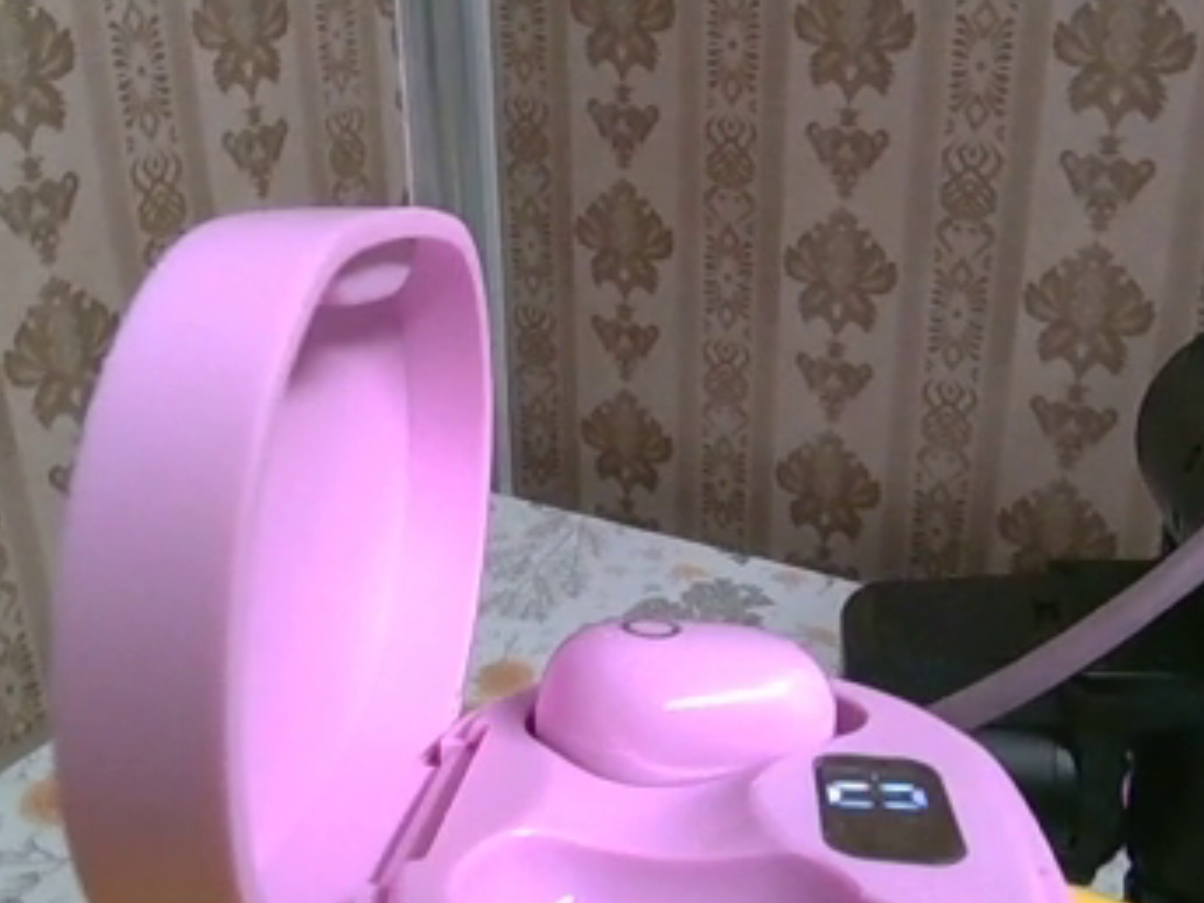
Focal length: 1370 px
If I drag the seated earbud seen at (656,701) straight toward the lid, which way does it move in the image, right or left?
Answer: left
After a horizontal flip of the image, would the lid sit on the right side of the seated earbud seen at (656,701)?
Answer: yes
